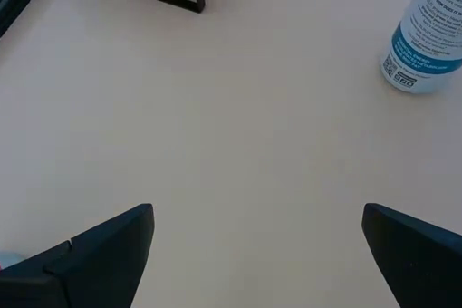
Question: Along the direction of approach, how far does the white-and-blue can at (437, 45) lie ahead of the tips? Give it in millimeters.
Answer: Looking down the gripper's axis, the fingertips are behind the white-and-blue can at (437, 45) by 112 mm.

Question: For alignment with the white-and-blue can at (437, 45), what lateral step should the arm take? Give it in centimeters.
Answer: For the fingers to line up with the white-and-blue can at (437, 45), the hand should shift 12.6 cm to the right.

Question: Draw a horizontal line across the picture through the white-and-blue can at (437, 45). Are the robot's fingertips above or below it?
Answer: The robot's fingertips appear below the white-and-blue can at (437, 45) in the picture.

